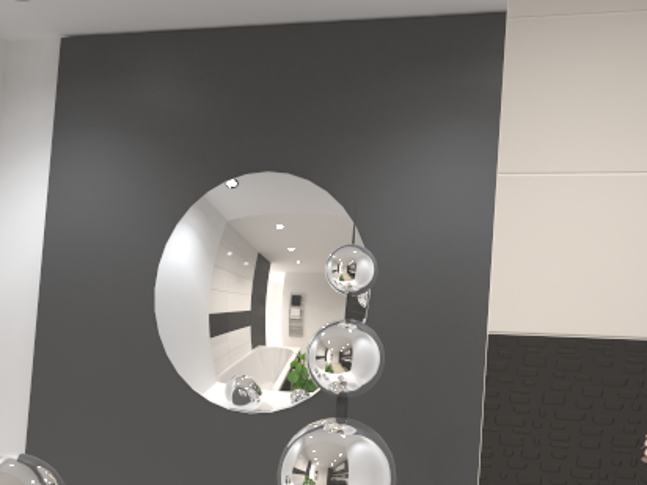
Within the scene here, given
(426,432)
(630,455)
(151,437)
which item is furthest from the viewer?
(151,437)

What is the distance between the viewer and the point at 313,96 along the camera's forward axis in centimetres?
357

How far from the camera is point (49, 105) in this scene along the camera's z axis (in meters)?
3.96

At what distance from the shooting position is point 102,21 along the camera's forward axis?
3.76 meters

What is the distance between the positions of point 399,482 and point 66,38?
157cm

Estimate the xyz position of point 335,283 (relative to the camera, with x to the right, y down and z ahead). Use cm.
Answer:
(3, 9, 307)

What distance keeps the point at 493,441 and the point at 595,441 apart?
0.18 metres

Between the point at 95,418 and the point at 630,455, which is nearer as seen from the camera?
the point at 630,455

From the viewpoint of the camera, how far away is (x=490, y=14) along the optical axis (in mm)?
3387

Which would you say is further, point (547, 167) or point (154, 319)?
point (154, 319)

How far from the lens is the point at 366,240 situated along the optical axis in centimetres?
344

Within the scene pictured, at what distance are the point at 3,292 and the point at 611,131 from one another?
212 centimetres

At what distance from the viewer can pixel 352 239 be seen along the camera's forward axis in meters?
3.12

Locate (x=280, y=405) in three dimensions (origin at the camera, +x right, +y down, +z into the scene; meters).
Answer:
(-0.11, 0.41, 3.47)

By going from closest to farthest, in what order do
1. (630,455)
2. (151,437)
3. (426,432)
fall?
(630,455)
(426,432)
(151,437)

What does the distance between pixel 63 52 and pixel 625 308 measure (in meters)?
2.12

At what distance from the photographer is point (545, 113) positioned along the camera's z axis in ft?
7.95

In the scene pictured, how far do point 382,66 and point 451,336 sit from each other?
705mm

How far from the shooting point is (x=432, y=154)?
340 centimetres

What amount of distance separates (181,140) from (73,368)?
26.7 inches

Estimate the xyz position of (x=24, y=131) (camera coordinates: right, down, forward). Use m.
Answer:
(-0.84, -0.31, 3.98)

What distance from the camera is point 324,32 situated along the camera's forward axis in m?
3.58
